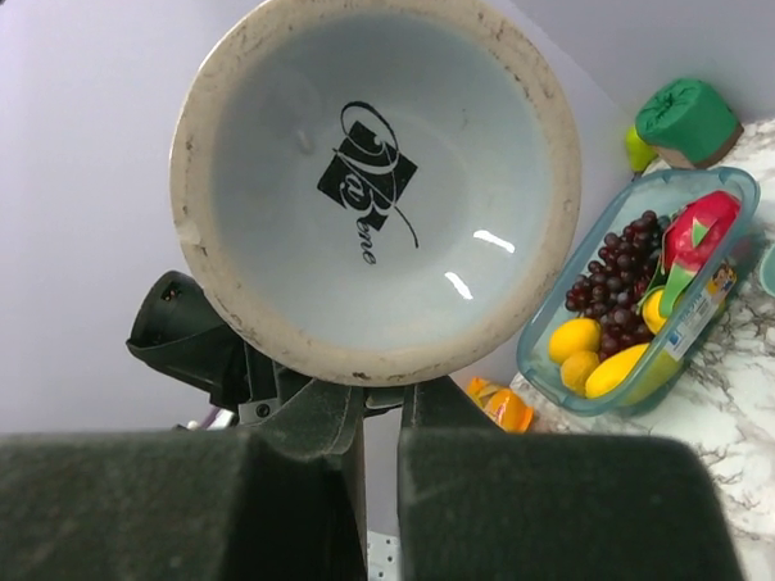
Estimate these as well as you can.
(1) What lateral correction lines the TCP up with the black logo at pixel (366, 177)?
Solution: Left 0.4 centimetres.
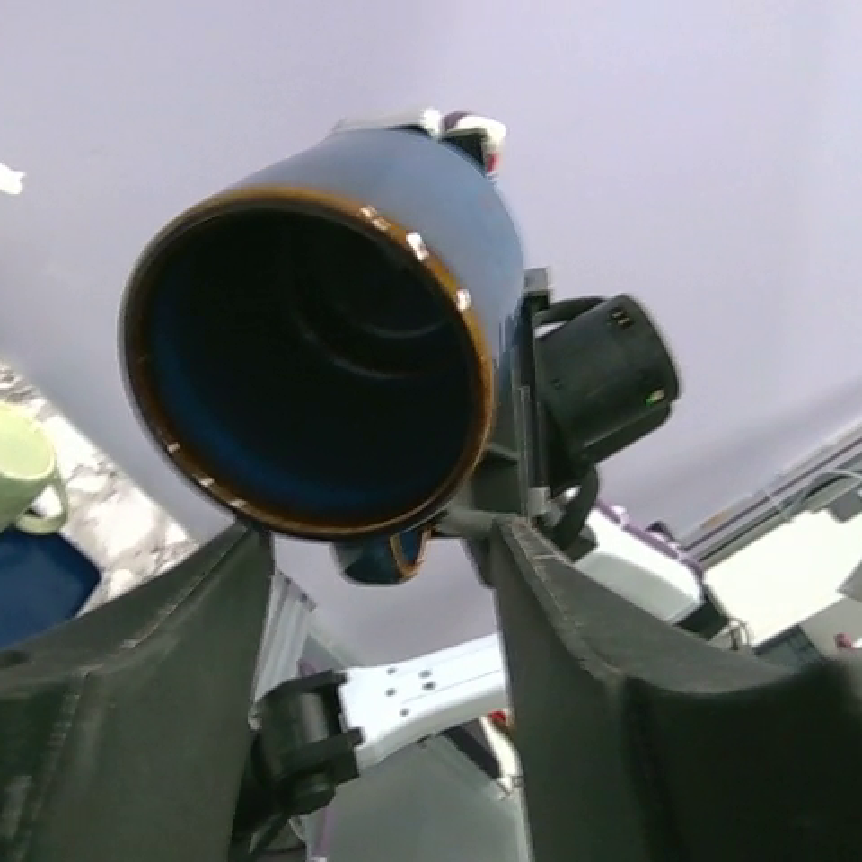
(2) What lateral correction lines the TCP up with the dark mug at pixel (320, 318)?
Solution: Left 1.3 centimetres.
